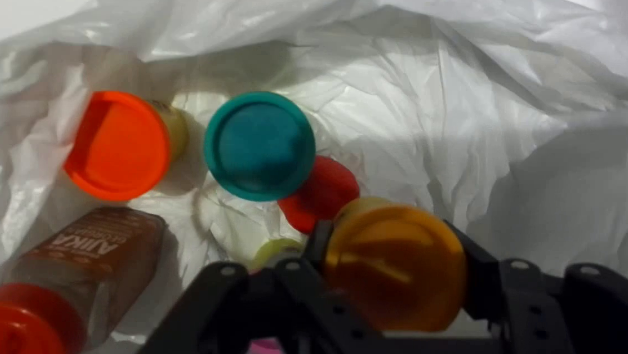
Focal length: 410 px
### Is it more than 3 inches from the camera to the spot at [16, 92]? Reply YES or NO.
YES

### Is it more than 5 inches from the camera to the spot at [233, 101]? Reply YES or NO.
YES

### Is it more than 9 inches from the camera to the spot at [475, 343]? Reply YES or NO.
NO

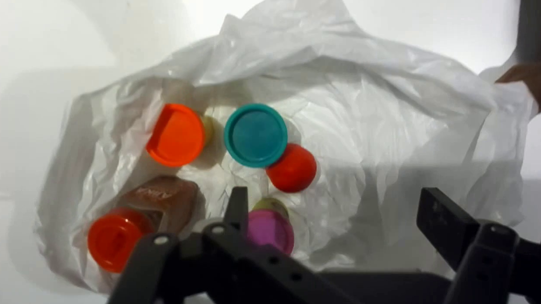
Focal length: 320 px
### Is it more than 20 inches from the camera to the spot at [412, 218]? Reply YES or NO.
NO

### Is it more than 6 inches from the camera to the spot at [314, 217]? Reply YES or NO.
YES

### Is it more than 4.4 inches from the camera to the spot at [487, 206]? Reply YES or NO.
YES

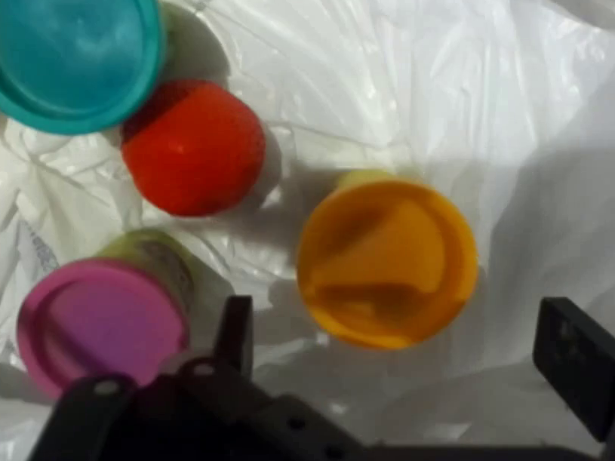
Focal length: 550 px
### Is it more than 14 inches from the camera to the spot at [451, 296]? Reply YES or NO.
NO

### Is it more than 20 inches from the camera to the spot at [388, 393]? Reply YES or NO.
NO

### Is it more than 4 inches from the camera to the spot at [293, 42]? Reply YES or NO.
YES

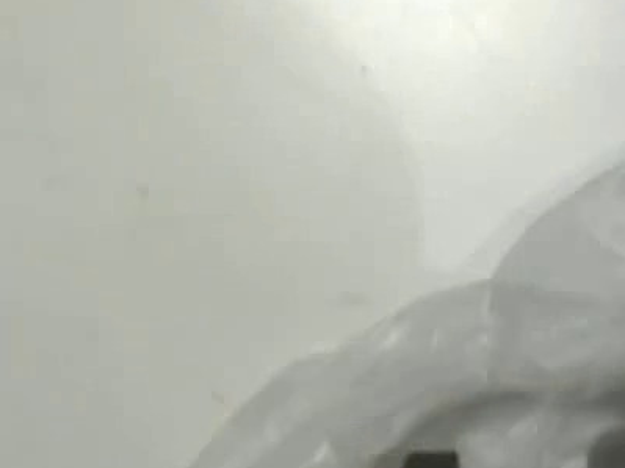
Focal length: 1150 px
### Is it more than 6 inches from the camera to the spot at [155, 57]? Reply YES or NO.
YES

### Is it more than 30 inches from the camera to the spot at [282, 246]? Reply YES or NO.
NO

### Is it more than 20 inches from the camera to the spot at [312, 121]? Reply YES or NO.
NO

